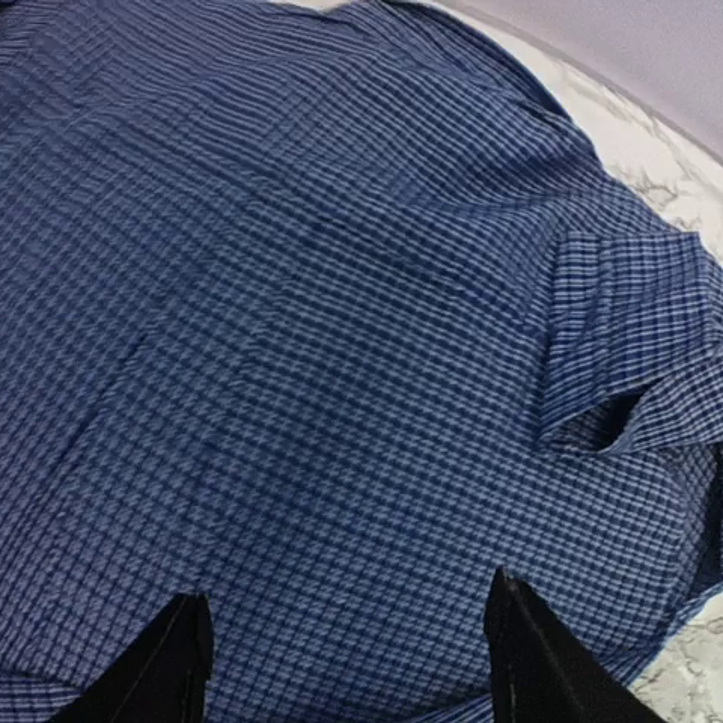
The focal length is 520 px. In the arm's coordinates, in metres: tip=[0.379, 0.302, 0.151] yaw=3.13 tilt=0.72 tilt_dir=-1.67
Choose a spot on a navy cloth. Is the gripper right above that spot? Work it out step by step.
Navy cloth: at (270, 309)
Going straight down, the gripper lands at: (311, 551)
Error right in the image ≈ -0.020 m
Error up in the image ≈ 0.114 m
Image right, in the arm's axes = (cos(yaw), sin(yaw)) = (cos(3.13), sin(3.13)) = (-1.000, 0.012)
Image up, in the arm's axes = (-sin(yaw), cos(yaw)) = (-0.012, -1.000)
Move = error right * image right + error up * image up = -0.020 * (-1.000, 0.012) + 0.114 * (-0.012, -1.000) = (0.019, -0.114) m
New position = tip + move = (0.379, 0.302) + (0.019, -0.114) = (0.398, 0.188) m
Distance to move = sqrt(0.019^2 + (-0.114)^2) = 0.116 m
Lined up (within 0.02 m)? 0.116 >= 0.02, so no
